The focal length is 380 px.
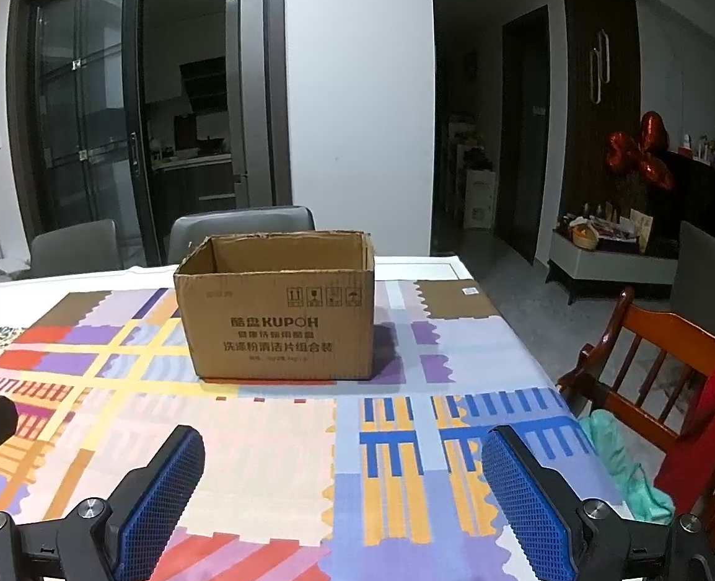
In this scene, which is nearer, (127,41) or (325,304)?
(325,304)

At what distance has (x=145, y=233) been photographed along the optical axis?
5.531 feet

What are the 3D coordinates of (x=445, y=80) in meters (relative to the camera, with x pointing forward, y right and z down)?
(3.648, 0.962, -2.291)

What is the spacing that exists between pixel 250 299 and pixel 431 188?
131.3cm

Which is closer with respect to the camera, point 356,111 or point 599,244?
point 356,111

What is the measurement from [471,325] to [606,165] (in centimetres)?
238.7

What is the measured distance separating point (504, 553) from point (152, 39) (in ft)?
14.37

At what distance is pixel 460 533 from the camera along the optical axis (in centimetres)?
27.5

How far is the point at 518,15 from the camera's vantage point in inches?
95.90

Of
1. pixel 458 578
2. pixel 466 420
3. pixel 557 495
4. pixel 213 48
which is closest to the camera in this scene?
pixel 557 495

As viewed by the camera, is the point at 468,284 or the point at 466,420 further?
the point at 468,284

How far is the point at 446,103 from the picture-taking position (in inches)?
147.43

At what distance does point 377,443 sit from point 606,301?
8.454ft

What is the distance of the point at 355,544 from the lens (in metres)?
0.27

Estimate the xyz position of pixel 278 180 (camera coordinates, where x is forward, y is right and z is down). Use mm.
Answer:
(1536, -326, -466)

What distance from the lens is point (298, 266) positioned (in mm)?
555

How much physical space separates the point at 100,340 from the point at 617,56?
10.153 feet

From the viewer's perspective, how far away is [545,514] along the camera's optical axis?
0.07m

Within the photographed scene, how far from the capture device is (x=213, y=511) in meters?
0.29

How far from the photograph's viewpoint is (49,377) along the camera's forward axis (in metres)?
0.45

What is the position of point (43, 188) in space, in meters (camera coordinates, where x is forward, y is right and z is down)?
(1.552, -1.746, -0.617)

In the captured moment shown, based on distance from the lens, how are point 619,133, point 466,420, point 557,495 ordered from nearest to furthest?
1. point 557,495
2. point 466,420
3. point 619,133

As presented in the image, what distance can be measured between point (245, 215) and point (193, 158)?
3063 mm
